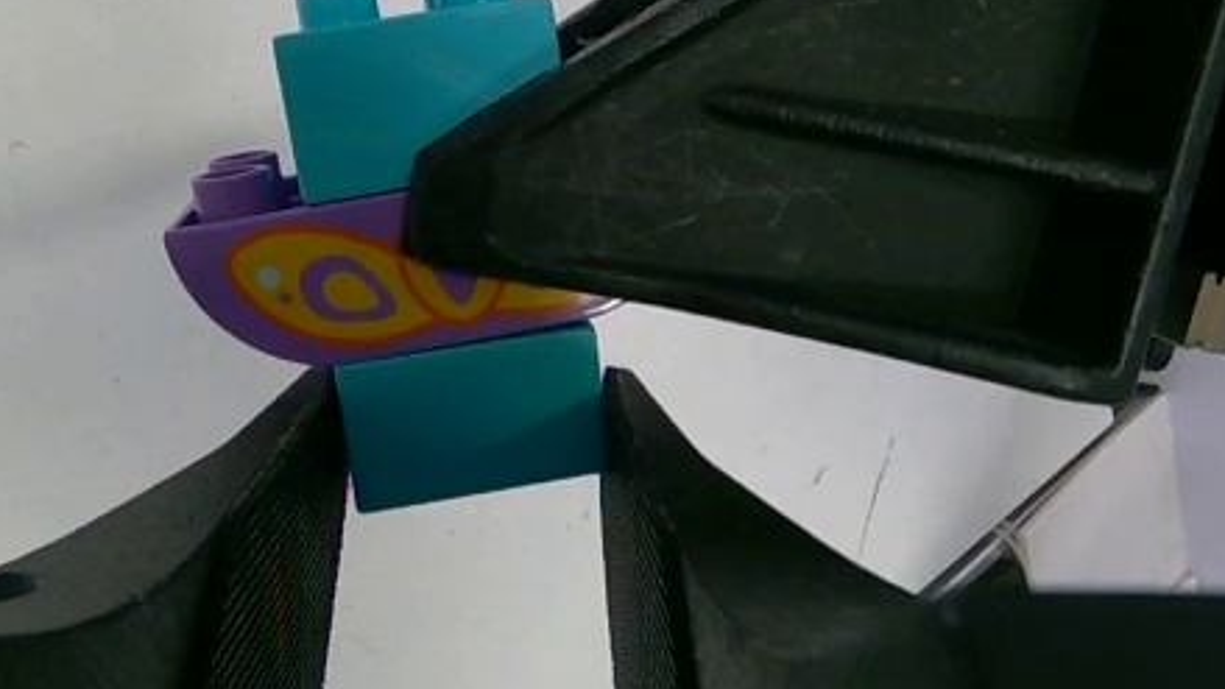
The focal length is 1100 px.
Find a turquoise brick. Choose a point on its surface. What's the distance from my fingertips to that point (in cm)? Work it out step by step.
Where the fingertips would meet: at (474, 385), depth: about 14.9 cm
Turquoise brick: at (375, 82), depth: about 12.1 cm
Ahead = object depth - fingertip depth = 12.1 - 14.9 = -2.8 cm
Right of the fingertips: about -1.0 cm
Down from the fingertips: about -3.7 cm
Total distance = sqrt(ahead^2 + right^2 + down^2) = sqrt((-2.8)^2 + (-1.0)^2 + (-3.7)^2) = 4.7 cm
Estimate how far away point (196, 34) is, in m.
0.315
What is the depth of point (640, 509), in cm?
9.5
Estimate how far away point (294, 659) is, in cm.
10.6
